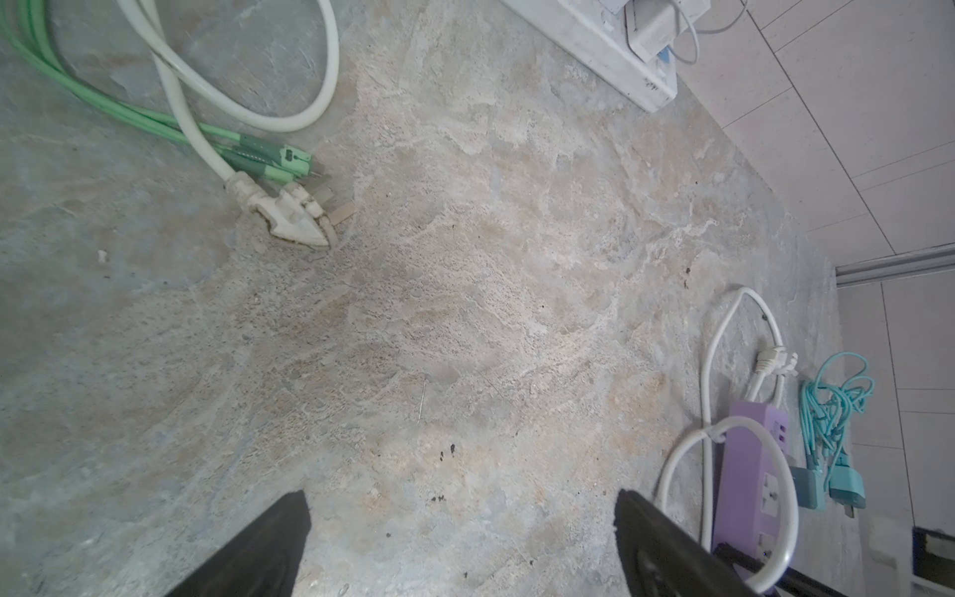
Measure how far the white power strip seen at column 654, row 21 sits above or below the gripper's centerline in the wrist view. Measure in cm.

17.5cm up.

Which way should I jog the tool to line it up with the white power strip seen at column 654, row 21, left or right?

Right.

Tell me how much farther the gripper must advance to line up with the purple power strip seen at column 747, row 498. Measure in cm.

15.0cm.

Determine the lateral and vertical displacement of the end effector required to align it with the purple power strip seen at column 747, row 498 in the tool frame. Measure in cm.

28.1cm right, then 20.3cm down.

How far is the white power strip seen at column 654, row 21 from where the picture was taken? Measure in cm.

29.7cm.

